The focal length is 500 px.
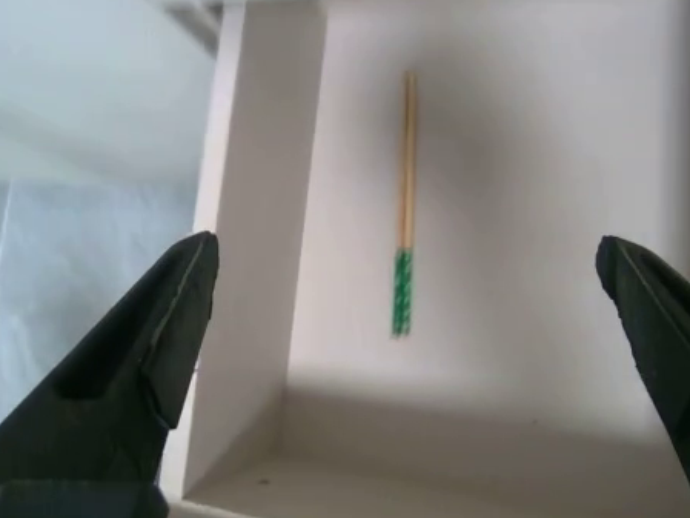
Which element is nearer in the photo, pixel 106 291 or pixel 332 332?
pixel 332 332

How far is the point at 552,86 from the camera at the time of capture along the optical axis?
1.287 feet

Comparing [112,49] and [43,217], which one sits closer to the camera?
[112,49]

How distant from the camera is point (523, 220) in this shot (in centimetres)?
39.8

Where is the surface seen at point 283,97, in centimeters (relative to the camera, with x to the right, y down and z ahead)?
(-4.8, -12.7, 39.9)

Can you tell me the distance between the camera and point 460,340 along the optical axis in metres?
0.410

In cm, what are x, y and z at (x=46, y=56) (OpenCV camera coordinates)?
(-25.0, -17.1, 43.3)

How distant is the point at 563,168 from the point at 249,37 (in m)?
0.256

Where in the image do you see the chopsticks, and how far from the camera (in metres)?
(408, 202), 0.428 metres

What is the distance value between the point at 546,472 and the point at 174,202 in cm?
82.0

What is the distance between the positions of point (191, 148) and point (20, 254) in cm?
68.6

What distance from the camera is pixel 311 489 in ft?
1.241

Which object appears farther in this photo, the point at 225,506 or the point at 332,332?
the point at 332,332

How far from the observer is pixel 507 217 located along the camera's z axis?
0.403 meters

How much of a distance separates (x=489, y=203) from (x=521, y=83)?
0.101 m

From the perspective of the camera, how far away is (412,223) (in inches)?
16.81

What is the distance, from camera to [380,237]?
0.436 metres

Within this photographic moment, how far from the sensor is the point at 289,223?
43.2 cm
